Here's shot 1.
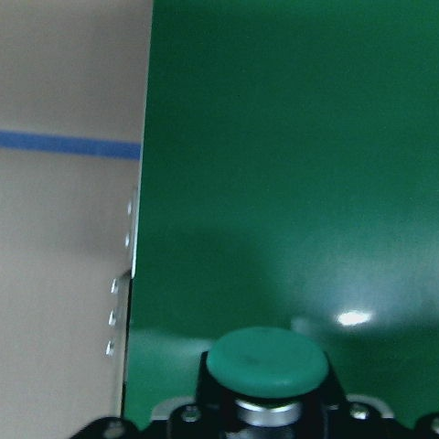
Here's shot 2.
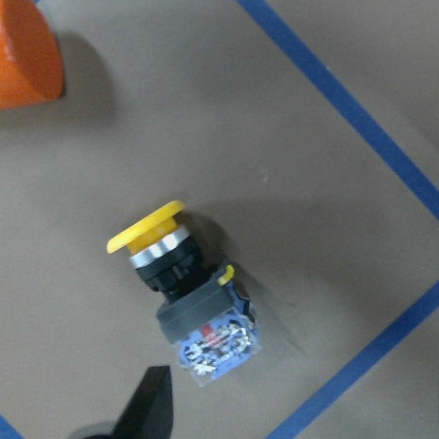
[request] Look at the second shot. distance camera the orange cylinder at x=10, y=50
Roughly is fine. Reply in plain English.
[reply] The camera is separated from the orange cylinder at x=10, y=50 by 17 centimetres.
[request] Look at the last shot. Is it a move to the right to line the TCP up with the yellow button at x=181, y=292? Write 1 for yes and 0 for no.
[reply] 0
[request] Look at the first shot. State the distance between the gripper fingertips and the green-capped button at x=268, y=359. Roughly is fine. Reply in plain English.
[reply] The gap from the gripper tips to the green-capped button at x=268, y=359 is around 2 centimetres.
